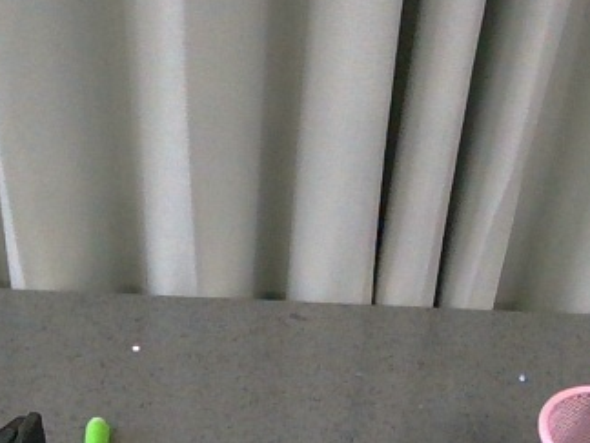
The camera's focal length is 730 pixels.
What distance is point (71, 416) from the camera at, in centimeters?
About 50.1 cm from the camera.
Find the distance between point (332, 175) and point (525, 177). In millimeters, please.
~161 mm
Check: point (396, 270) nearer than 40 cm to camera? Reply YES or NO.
NO.
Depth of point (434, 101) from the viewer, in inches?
22.6 in.
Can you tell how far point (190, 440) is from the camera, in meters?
Looks like 0.486 m.
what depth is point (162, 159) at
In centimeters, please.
It's about 60.4 cm away.
